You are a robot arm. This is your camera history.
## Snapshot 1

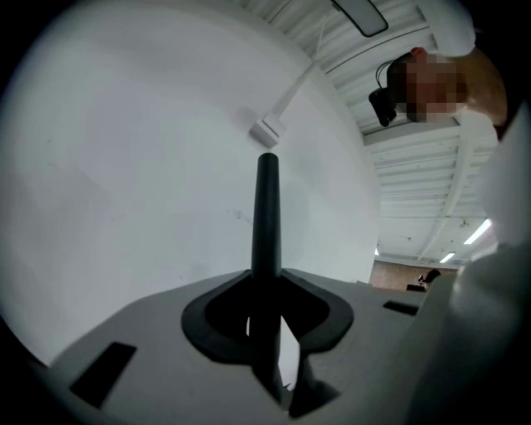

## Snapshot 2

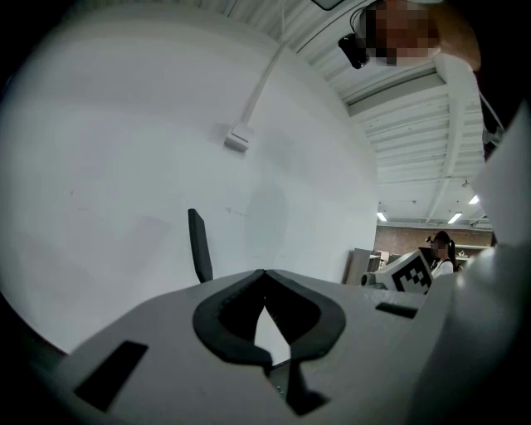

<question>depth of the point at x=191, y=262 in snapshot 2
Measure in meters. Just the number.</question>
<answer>0.354</answer>
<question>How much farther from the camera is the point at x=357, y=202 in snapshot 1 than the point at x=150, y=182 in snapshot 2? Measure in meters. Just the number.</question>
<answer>0.547</answer>
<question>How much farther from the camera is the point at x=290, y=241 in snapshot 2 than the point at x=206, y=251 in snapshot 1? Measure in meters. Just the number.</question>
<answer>0.308</answer>
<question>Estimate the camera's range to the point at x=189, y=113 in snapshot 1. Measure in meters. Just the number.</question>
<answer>0.236</answer>
